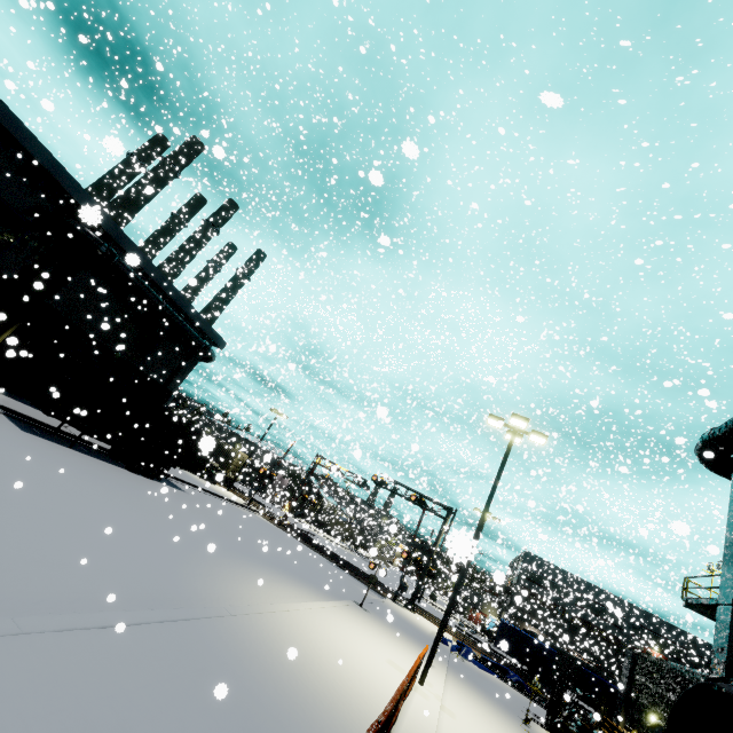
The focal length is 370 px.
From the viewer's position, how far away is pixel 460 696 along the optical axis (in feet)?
46.5

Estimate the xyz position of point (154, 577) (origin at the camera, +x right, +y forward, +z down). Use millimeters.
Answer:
(-5213, 8992, 5185)

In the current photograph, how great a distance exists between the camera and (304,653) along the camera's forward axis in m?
9.02

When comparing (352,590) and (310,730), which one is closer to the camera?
(310,730)

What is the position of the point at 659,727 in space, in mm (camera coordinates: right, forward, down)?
(9612, 12039, 11870)

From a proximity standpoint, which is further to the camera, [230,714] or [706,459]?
[706,459]

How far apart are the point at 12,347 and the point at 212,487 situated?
19456mm

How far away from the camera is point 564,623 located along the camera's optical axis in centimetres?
5931

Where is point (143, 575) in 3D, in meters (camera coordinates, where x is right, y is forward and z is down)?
(-5.34, 8.78, 5.01)

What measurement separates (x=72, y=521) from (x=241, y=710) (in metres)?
6.99

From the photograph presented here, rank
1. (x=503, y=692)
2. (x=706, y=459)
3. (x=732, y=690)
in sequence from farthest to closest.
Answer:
(x=503, y=692)
(x=706, y=459)
(x=732, y=690)

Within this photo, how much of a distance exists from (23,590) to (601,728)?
2074 cm

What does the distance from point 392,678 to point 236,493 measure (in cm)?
3508

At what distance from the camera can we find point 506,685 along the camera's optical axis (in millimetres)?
22938

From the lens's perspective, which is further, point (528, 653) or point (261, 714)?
point (528, 653)

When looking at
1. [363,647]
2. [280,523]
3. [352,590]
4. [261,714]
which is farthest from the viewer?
[280,523]

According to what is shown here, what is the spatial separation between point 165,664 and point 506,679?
2698 centimetres

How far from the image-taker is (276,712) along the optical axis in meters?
6.00

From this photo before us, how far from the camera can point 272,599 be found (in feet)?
41.8

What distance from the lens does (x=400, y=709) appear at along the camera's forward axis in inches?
348

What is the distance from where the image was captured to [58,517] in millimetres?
9203

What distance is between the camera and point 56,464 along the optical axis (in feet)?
44.3

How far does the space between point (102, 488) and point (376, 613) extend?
15.0 metres
